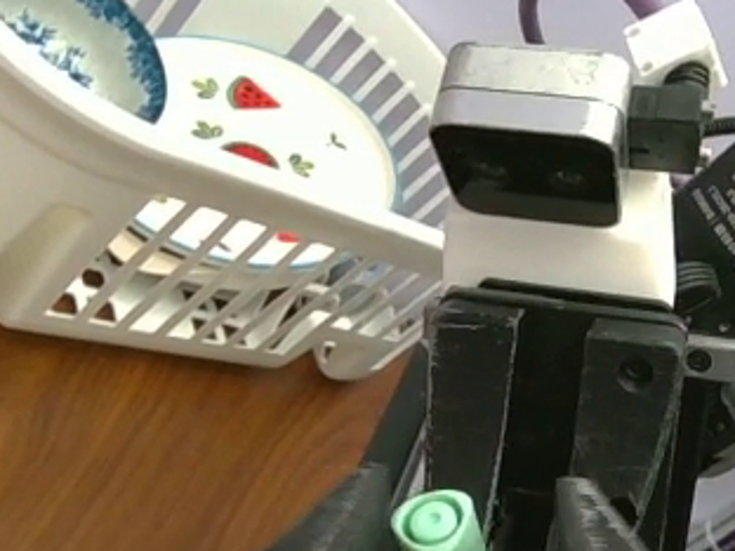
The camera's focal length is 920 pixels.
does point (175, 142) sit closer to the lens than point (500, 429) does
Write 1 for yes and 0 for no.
0

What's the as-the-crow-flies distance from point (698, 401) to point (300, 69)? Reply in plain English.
A string stretched from point (698, 401) to point (300, 69) would measure 0.513 metres.

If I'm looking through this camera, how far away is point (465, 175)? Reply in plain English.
The z-distance from the camera to point (465, 175) is 0.215 metres.

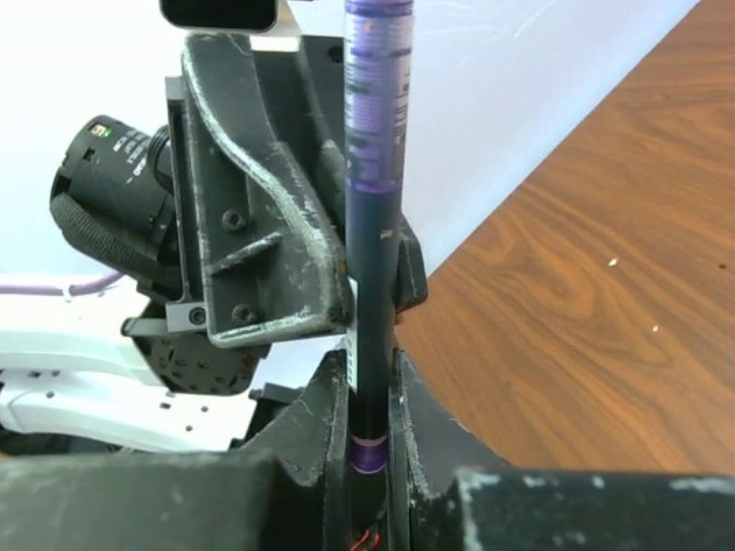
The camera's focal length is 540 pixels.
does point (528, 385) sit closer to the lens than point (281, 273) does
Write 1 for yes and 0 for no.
0

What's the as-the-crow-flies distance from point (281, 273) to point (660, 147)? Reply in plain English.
A string stretched from point (281, 273) to point (660, 147) would measure 0.485 metres.

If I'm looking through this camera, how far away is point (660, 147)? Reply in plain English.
The z-distance from the camera to point (660, 147) is 0.496 metres.

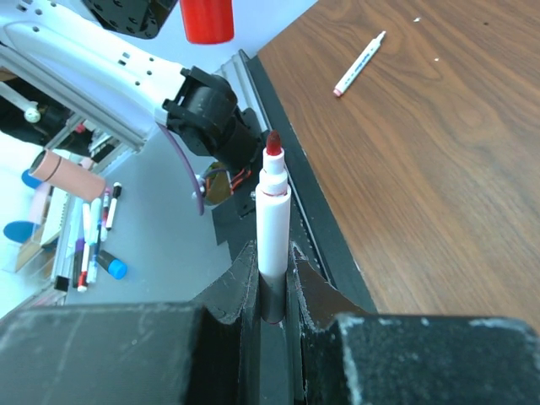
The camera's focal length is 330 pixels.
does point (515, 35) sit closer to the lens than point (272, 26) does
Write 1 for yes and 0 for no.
1

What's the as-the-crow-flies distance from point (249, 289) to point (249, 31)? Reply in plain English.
A string stretched from point (249, 289) to point (249, 31) would measure 0.665 metres.

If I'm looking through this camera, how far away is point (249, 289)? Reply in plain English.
The z-distance from the camera to point (249, 289) is 0.091 metres.

